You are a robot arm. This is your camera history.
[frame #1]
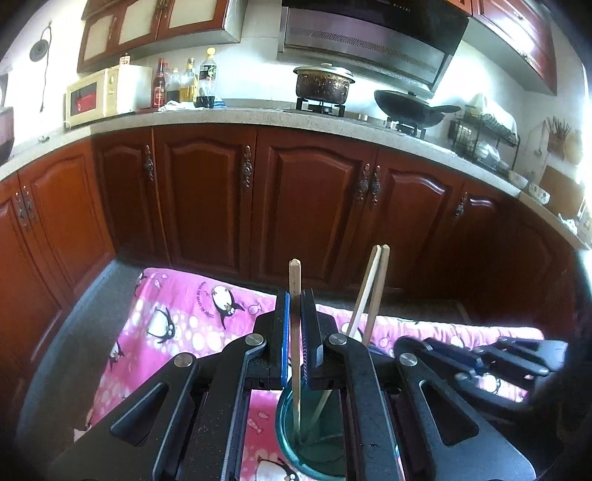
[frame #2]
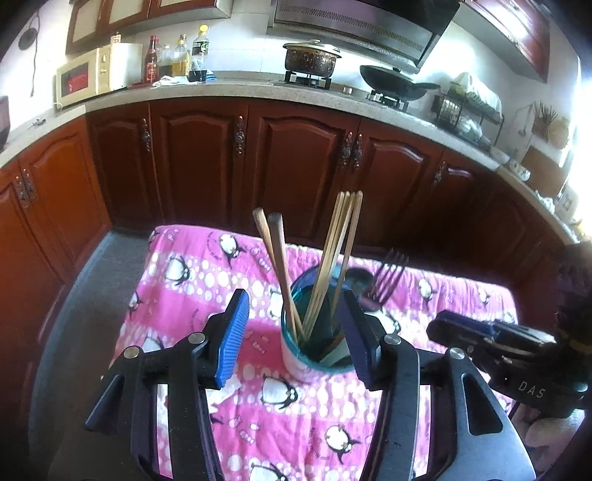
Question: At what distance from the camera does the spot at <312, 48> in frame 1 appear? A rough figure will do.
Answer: Approximately 846 millimeters.

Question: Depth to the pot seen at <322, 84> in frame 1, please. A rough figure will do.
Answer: Approximately 697 millimeters.

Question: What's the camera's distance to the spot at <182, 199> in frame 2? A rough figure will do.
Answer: Approximately 935 millimeters.

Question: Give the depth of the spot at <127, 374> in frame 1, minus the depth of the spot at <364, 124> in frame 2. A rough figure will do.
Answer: -508 millimeters.

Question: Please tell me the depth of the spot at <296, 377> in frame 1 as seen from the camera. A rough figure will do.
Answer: Approximately 134 millimeters.

